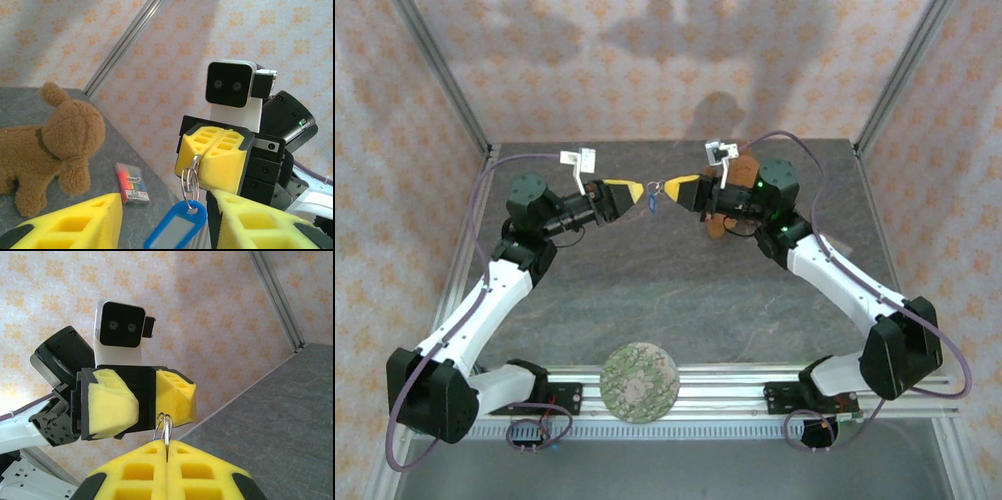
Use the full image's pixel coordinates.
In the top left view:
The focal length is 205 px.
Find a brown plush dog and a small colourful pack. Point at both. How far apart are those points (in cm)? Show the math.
Brown plush dog: at (52, 145), depth ~ 35.4 cm
Small colourful pack: at (133, 183), depth ~ 62.9 cm
Difference in the image plane ~ 17.6 cm
Depth difference = 62.9 - 35.4 = 27.5 cm
Total distance = sqrt(difference in the image plane**2 + depth difference**2) = sqrt(17.6**2 + 27.5**2) = 32.6 cm
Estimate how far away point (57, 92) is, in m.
0.394
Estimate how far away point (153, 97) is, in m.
0.818
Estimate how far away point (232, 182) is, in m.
0.139
